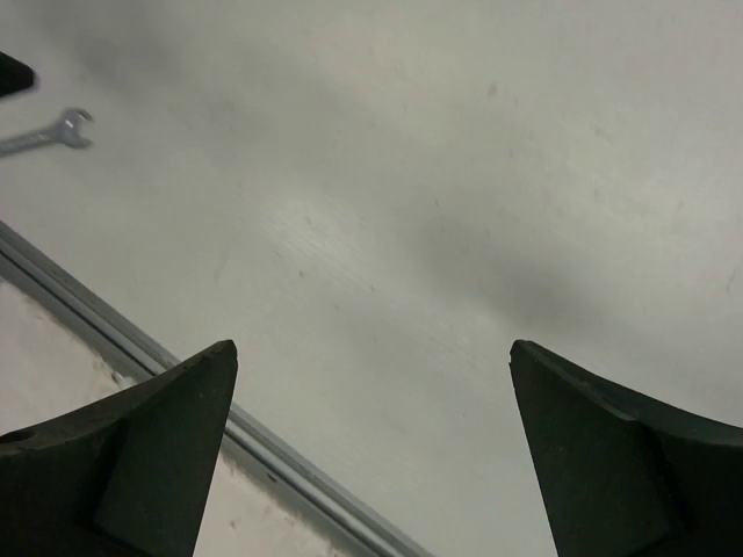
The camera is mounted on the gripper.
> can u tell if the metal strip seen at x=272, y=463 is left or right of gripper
left
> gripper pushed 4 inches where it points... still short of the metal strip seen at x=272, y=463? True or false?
false
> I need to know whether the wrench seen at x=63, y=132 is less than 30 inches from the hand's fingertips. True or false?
true
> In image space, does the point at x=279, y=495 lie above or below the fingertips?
below
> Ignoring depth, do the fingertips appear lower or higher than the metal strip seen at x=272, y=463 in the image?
higher
